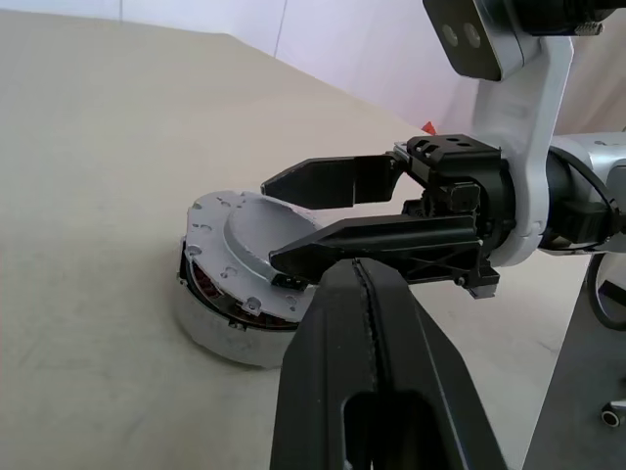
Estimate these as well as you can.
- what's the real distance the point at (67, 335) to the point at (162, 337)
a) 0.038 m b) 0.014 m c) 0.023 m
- a
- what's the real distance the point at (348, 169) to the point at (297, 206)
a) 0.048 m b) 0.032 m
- b
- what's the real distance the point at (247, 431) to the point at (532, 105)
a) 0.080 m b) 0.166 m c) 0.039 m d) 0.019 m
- b
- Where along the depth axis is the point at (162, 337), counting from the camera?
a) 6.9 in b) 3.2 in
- a
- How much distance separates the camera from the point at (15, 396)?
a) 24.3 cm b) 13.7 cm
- b
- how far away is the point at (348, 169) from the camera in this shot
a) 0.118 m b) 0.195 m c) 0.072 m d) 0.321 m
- b
